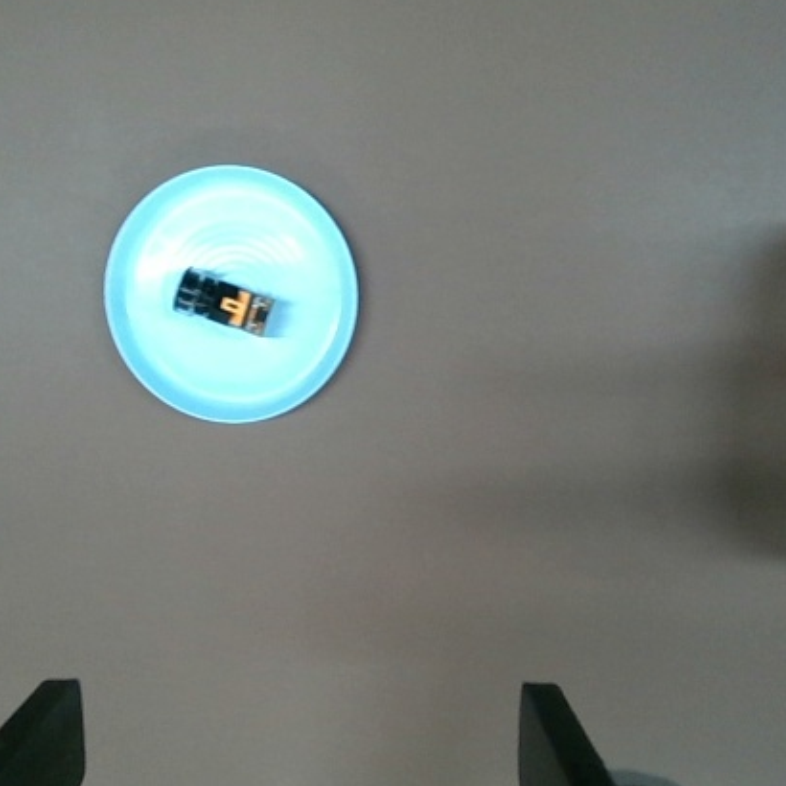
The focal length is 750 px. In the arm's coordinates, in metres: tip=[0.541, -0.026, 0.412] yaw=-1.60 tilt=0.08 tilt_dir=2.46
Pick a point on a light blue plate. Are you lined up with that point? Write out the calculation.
Light blue plate: pixel (246, 225)
Going straight down, the gripper lands at: (361, 441)
Offset right in the picture ≈ -0.082 m
Offset up in the picture ≈ 0.163 m
Picture right, in the arm's axes = (cos(yaw), sin(yaw)) = (cos(-1.60), sin(-1.60)) = (-0.029, -1.000)
Picture up, in the arm's axes = (-sin(yaw), cos(yaw)) = (1.000, -0.029)
Move = offset right × picture right + offset up × picture up = -0.082 × (-0.029, -1.000) + 0.163 × (1.000, -0.029) = (0.165, 0.077) m
Goal = tip + move = (0.541, -0.026) + (0.165, 0.077) = (0.706, 0.051) m
Length of the move = √(0.165² + 0.077²) = 0.182 m
Lined up (within 0.02 m)? 0.182 ≥ 0.02, so no
